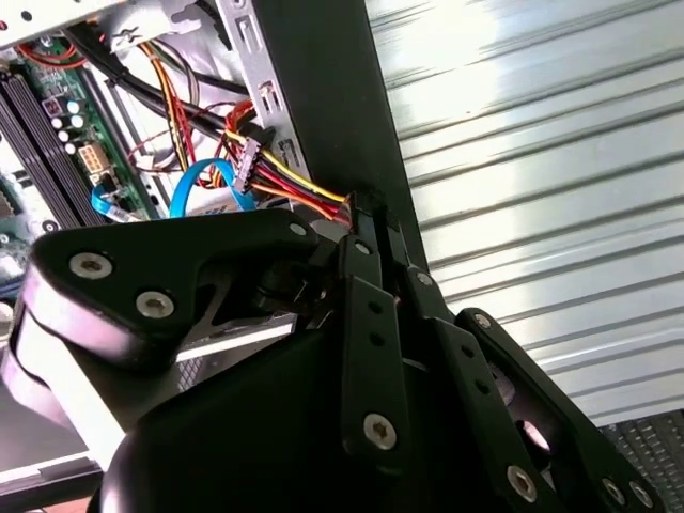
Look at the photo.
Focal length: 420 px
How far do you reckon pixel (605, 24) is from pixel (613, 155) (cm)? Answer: about 10.0 cm
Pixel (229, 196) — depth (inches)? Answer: about 13.2 in
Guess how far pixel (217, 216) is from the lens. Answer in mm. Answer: about 100 mm
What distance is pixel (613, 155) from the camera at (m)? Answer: about 0.341 m
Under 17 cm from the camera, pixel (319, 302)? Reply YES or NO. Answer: YES
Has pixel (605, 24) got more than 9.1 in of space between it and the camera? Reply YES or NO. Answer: YES
